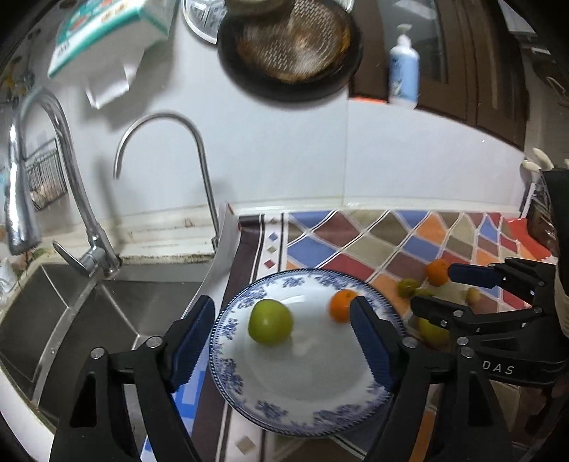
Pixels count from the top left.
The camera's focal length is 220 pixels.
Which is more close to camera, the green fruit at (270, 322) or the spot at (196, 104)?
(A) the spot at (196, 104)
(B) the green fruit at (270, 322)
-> B
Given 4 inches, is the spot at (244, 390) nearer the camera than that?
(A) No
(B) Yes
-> A
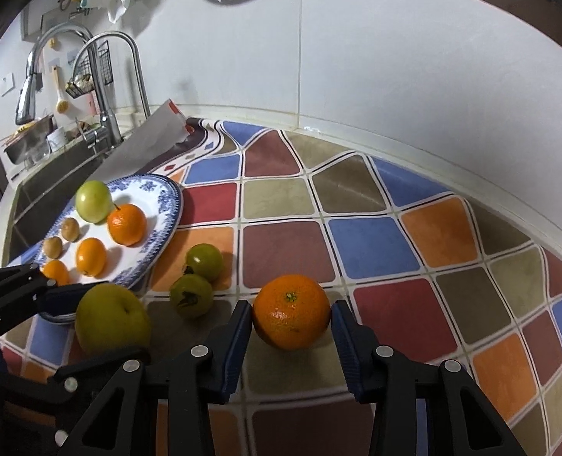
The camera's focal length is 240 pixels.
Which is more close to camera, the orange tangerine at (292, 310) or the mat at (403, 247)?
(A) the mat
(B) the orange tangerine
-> B
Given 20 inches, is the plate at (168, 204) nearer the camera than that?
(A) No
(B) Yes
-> B
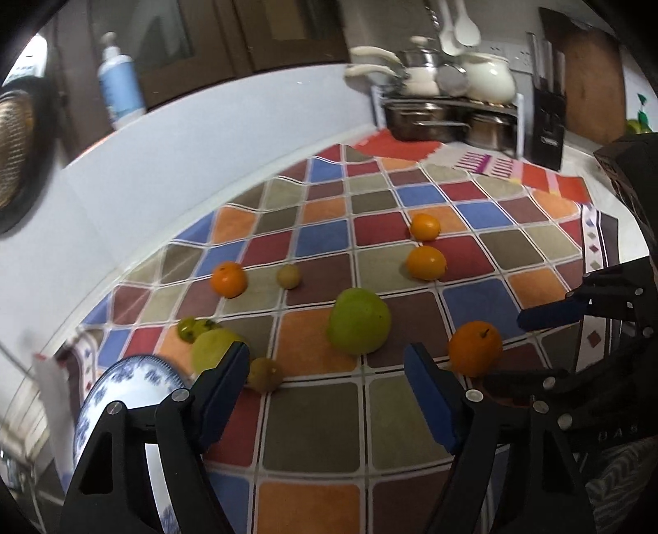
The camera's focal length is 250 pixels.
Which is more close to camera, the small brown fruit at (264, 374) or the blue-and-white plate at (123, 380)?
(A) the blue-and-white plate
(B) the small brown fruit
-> B
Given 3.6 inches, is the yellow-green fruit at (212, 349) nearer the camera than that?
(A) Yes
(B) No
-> B
